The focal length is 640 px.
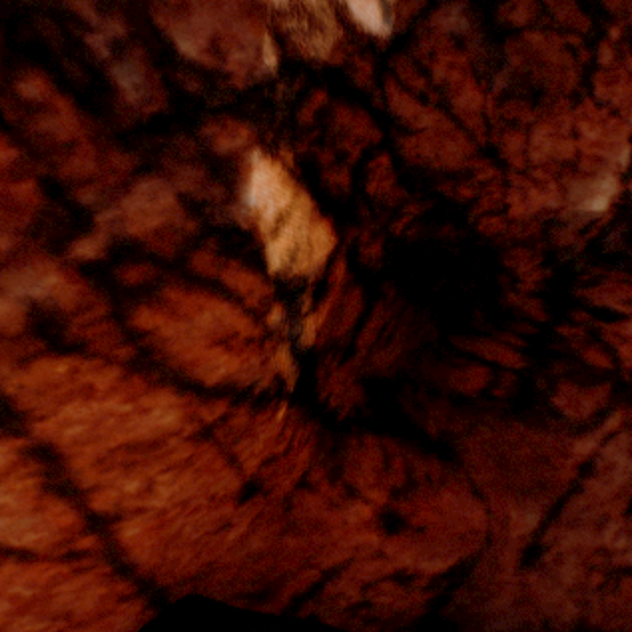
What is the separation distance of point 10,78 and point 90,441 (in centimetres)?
180

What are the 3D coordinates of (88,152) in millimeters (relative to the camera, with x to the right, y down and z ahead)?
(-1080, -780, 2857)

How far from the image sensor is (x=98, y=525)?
3542 mm

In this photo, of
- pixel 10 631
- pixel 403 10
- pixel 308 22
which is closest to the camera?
pixel 308 22

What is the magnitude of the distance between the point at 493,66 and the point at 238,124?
2.43 meters

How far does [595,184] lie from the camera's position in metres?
5.02

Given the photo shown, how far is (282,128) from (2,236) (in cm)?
150

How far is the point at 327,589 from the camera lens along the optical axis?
15.8 feet

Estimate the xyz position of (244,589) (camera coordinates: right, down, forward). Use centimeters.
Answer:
(-51, 181, 455)

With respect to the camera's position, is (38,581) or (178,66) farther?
(38,581)

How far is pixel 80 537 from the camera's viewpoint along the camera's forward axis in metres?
3.53

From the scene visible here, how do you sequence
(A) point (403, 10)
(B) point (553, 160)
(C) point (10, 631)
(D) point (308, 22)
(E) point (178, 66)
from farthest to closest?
1. (B) point (553, 160)
2. (A) point (403, 10)
3. (C) point (10, 631)
4. (D) point (308, 22)
5. (E) point (178, 66)

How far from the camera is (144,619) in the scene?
4187 mm

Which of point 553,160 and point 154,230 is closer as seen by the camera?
point 154,230

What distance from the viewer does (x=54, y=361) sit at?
2.91m

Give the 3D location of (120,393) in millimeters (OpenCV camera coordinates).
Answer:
(-980, 369, 3156)

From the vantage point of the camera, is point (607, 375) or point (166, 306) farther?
point (607, 375)

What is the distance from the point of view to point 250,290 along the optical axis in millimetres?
3250

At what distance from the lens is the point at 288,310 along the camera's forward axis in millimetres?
3621

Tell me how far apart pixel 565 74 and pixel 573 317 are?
1.91 m

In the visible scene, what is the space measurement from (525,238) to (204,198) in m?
2.90

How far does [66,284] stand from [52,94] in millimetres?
880

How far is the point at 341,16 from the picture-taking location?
3.64m
